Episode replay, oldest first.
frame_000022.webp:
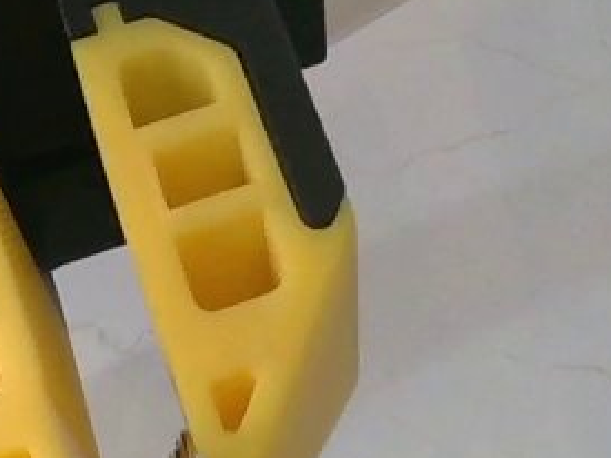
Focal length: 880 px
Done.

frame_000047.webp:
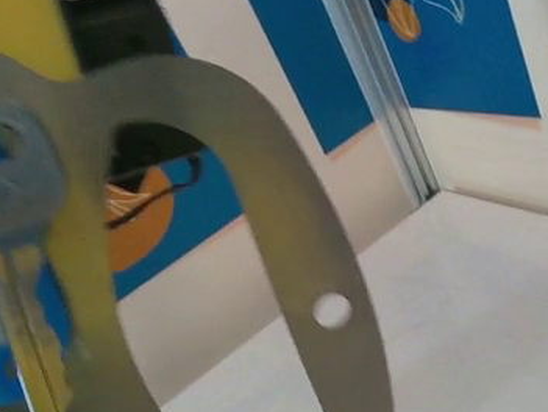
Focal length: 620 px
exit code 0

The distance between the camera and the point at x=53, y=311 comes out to 107 millimeters.
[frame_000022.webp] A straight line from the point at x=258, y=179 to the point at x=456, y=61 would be 660 millimeters long.
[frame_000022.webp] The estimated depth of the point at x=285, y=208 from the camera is 103 millimeters.
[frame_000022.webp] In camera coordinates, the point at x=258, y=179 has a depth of 104 millimeters.
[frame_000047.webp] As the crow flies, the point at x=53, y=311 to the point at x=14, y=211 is 18 millimeters.
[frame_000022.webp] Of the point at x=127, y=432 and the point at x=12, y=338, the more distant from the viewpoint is the point at x=127, y=432.
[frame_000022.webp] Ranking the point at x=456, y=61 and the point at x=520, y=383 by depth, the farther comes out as the point at x=456, y=61.
